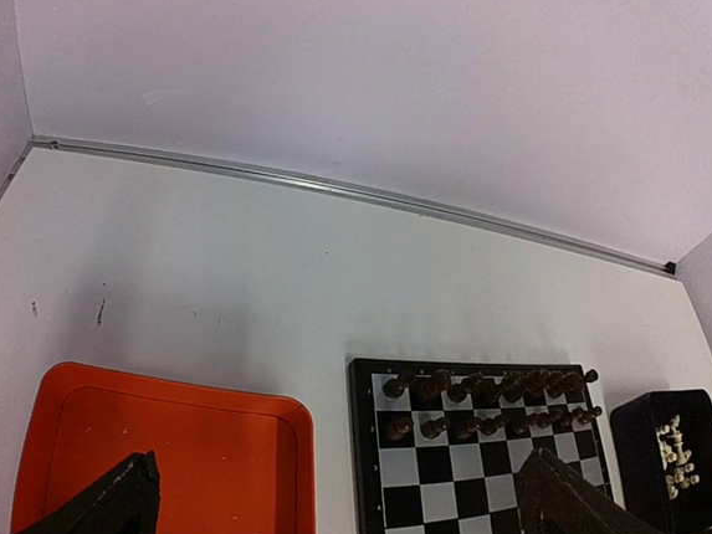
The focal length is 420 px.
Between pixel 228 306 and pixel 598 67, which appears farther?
pixel 598 67

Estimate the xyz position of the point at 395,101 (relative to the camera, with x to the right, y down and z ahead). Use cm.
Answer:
(4.4, -17.8, 43.1)

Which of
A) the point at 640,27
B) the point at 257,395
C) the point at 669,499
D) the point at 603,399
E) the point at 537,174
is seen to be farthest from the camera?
the point at 537,174

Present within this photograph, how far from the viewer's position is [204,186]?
16.68 inches

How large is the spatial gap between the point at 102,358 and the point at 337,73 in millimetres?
344

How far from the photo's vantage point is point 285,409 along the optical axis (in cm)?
28.5

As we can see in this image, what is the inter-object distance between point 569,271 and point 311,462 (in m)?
0.469

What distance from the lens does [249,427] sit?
0.978ft

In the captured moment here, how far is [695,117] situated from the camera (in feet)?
1.437

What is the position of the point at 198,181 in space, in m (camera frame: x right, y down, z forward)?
(-0.168, -0.091, 0.424)

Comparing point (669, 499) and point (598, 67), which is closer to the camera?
point (669, 499)

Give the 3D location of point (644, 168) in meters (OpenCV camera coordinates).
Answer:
(0.431, -0.146, 0.520)

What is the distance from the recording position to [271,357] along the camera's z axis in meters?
0.342

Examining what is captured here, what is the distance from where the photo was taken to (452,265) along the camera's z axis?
47.8 centimetres

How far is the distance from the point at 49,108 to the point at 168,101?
157mm

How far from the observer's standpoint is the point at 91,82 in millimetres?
367

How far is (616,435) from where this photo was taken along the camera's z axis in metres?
0.407

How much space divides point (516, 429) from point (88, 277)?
41.2 cm

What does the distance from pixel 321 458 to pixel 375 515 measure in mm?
62

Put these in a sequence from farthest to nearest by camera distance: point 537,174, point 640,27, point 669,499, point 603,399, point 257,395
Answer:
point 537,174, point 603,399, point 640,27, point 669,499, point 257,395

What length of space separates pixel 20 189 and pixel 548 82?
58.5 centimetres

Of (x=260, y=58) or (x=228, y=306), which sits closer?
(x=228, y=306)

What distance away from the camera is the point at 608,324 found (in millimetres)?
524
